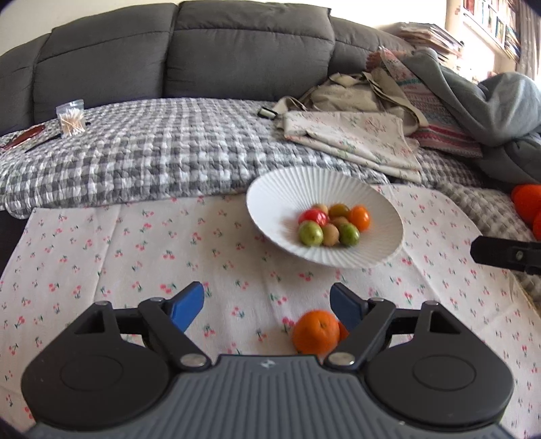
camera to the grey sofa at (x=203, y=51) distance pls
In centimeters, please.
67.5 cm.

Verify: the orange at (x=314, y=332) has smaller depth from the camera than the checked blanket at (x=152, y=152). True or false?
True.

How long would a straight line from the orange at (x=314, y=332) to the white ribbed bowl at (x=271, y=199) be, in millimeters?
201 mm.

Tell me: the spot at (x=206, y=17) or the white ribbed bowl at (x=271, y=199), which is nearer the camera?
The white ribbed bowl at (x=271, y=199).

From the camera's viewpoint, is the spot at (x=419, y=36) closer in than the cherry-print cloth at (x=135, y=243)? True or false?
False.

